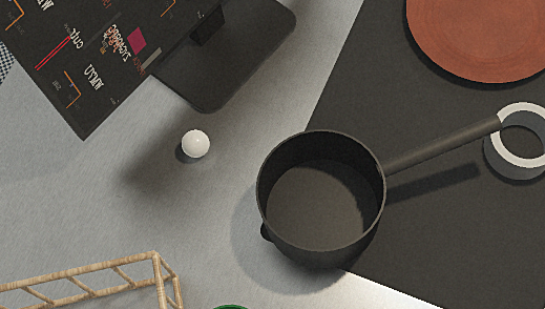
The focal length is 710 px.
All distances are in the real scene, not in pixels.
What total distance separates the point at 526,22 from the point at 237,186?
1.711ft

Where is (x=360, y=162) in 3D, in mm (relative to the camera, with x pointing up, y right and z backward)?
(-11, 123, -983)

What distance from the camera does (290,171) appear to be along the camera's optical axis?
1026 millimetres

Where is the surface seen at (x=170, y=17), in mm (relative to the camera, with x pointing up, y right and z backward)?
(184, -136, -980)

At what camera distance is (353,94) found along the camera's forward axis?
107.3 cm

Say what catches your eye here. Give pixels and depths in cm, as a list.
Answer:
- pot [336, 190]: 100.9 cm
- plate [488, 13]: 110.7 cm

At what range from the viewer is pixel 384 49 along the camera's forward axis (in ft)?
3.606

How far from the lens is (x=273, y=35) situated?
3.653 ft

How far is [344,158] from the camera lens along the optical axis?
100.6 centimetres

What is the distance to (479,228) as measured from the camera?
97.4cm

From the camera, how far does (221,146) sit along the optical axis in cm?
105.6

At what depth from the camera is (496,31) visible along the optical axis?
3.586 ft
